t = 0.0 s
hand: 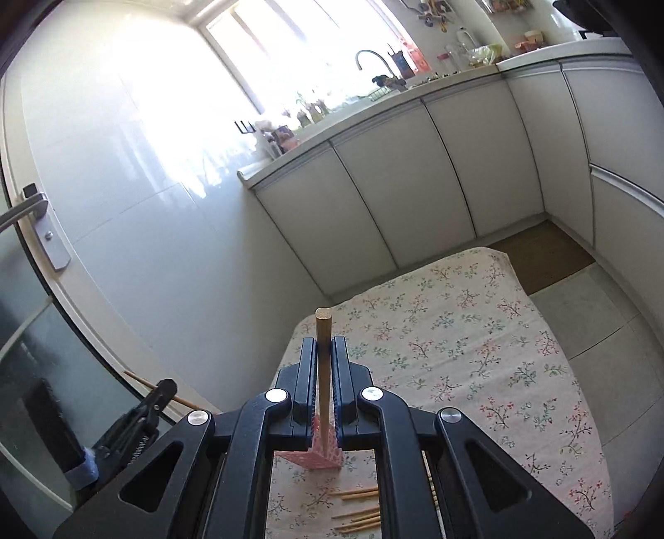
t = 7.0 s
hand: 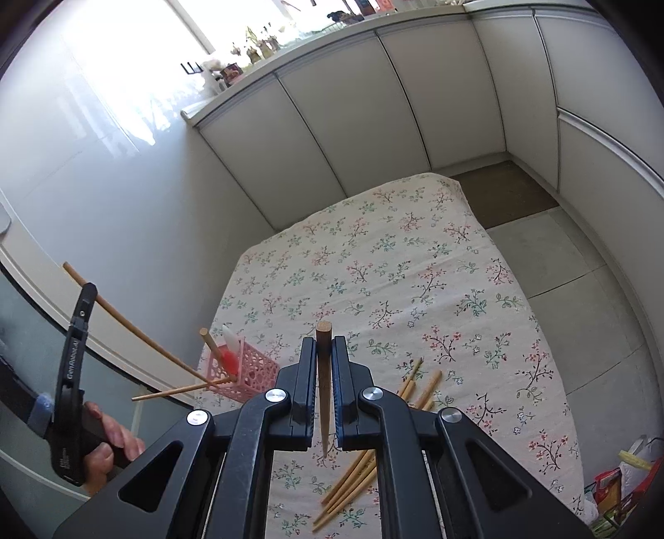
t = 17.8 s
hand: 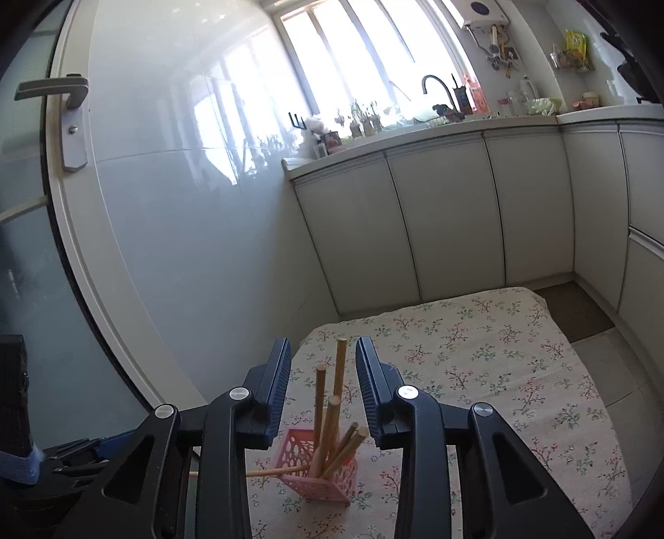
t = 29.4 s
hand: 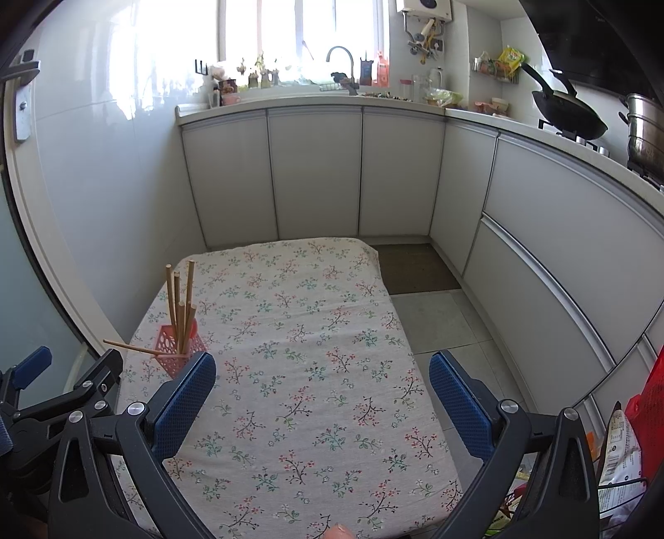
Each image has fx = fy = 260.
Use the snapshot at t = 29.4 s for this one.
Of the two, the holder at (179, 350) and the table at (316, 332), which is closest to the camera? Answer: holder
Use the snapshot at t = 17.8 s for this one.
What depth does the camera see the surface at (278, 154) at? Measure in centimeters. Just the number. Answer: 95.1
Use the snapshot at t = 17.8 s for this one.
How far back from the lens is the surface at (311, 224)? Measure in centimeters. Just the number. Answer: 107.8
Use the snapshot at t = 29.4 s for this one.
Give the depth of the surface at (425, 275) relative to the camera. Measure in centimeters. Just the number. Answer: 116.9
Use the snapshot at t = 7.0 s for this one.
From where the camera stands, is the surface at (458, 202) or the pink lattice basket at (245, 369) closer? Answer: pink lattice basket at (245, 369)
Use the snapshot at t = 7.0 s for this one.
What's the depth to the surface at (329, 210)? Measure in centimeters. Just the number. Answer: 63.5
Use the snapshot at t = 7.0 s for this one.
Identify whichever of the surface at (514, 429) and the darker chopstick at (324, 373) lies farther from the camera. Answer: surface at (514, 429)
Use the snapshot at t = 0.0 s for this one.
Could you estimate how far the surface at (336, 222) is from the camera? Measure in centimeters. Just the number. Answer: 107.2
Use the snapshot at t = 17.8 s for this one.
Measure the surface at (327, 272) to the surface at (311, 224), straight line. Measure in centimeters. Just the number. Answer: 22.6
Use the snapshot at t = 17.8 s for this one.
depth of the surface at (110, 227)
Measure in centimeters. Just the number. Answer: 24.5
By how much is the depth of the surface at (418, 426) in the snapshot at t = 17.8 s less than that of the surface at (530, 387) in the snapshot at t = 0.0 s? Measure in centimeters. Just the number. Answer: 19.9
